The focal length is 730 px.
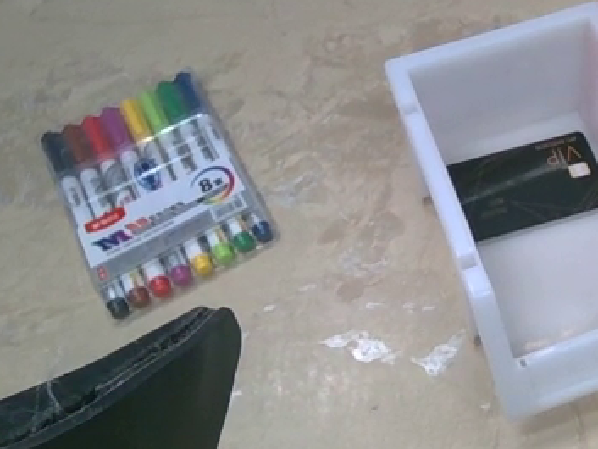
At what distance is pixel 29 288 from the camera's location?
1.482 ft

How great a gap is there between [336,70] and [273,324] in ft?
0.583

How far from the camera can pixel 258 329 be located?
400 mm

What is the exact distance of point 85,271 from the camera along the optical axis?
1.467ft

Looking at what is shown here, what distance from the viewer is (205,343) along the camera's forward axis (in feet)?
0.442

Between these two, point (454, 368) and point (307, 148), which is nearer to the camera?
point (454, 368)

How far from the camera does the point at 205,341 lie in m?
0.135

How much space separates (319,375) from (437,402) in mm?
62

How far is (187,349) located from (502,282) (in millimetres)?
278

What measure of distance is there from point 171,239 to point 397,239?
124 millimetres

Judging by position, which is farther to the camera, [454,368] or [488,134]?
[488,134]

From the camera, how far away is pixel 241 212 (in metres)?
0.426

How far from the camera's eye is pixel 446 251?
39.3 cm

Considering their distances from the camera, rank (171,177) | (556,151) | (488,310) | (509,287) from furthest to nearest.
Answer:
(171,177) → (556,151) → (509,287) → (488,310)

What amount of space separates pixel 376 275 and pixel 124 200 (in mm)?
155

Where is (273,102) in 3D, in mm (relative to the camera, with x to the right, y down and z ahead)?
(-14, -78, 480)

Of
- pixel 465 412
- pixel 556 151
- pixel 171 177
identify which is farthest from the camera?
pixel 171 177

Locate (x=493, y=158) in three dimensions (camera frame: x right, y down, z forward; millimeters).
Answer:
(112, -38, 407)

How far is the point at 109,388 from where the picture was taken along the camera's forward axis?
0.342 feet

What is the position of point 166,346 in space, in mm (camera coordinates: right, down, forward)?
(-20, 19, 122)

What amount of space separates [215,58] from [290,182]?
4.79 inches

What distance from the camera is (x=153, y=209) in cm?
44.1

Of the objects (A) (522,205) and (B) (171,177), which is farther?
(B) (171,177)
